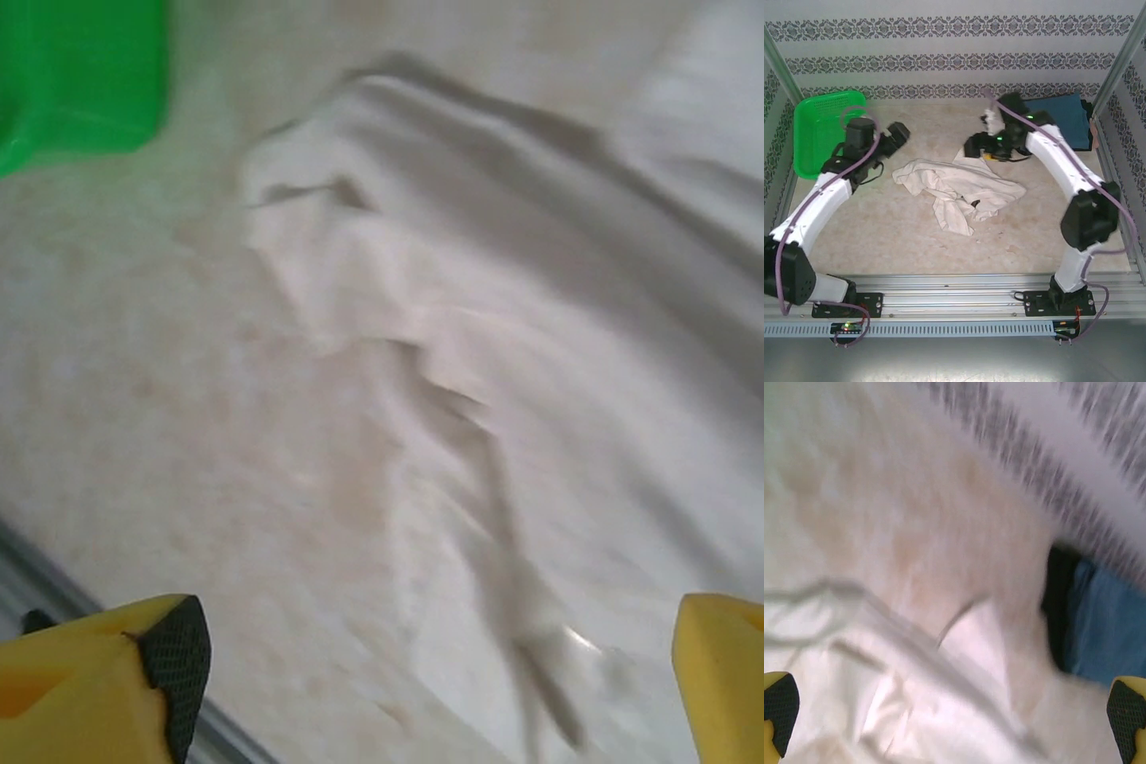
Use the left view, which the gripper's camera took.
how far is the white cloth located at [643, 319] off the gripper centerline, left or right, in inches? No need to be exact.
3 inches right

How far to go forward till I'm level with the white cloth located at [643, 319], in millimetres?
138 millimetres

